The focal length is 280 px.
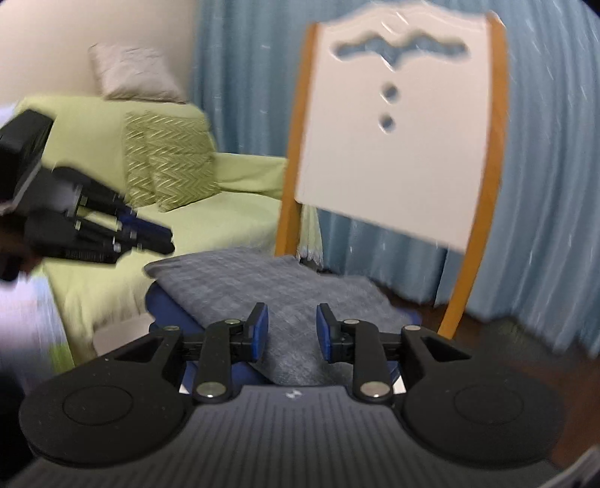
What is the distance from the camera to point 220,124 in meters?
1.248

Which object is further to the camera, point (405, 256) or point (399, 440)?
point (405, 256)

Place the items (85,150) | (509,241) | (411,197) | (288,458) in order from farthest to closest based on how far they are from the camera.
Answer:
(509,241) > (85,150) > (411,197) > (288,458)

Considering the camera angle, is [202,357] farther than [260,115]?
No

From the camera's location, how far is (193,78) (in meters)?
1.153

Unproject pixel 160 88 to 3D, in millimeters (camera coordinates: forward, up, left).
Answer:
(850, 567, 484)

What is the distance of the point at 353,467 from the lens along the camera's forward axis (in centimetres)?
3.5

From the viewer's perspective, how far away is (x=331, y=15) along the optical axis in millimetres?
1002

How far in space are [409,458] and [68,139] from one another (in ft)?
3.420

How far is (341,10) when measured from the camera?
966mm

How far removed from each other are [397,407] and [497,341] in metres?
1.271

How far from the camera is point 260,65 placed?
1.202 metres

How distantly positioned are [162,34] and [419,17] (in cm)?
107.7

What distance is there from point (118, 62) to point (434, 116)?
0.994m

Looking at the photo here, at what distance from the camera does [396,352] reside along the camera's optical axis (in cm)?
8.6

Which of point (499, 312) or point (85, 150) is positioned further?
point (499, 312)

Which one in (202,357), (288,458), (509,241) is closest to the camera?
(288,458)

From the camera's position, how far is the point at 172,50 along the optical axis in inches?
37.22

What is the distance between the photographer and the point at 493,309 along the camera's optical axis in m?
0.953

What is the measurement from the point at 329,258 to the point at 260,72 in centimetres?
98.1

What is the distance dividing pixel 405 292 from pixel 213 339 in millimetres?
1218

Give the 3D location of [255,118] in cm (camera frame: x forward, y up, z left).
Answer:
(130.7, 61.1, 18.2)

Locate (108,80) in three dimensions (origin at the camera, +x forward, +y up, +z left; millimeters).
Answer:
(691, 548, 624)
